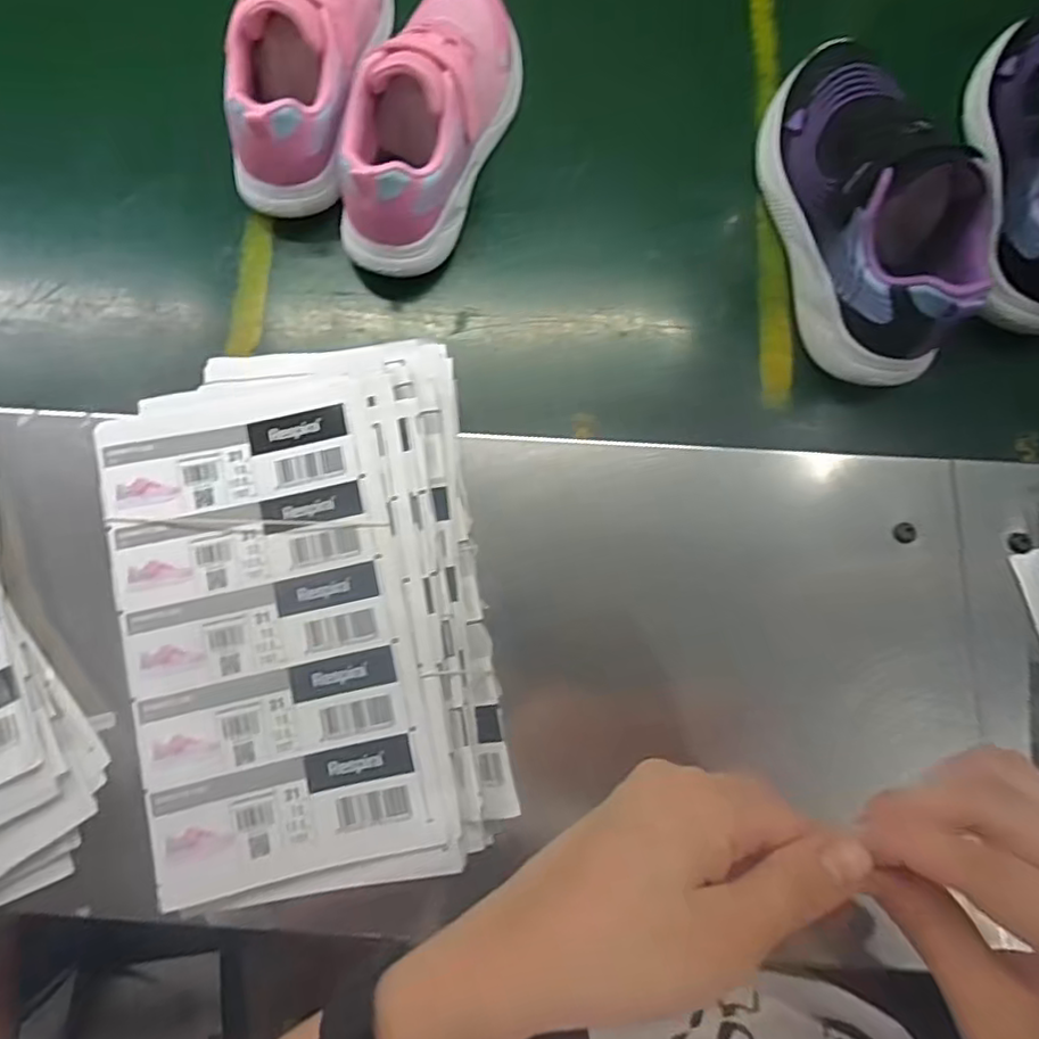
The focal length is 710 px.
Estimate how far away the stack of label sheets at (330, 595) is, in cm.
37.0
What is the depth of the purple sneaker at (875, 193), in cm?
43.9
